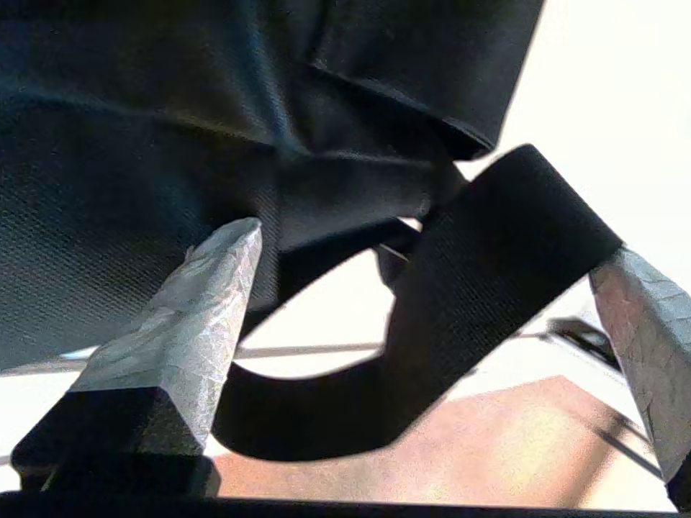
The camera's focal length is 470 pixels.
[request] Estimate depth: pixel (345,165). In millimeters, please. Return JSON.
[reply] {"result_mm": 165}
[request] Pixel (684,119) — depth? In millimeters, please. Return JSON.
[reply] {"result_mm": 502}
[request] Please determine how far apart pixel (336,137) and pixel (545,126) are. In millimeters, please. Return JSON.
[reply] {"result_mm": 246}
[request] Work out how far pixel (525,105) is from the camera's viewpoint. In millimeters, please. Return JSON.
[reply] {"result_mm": 311}
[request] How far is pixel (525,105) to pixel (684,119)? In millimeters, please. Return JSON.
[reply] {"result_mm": 334}
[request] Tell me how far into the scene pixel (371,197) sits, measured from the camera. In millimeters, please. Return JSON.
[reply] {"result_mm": 172}
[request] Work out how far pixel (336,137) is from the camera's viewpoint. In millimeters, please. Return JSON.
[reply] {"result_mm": 160}
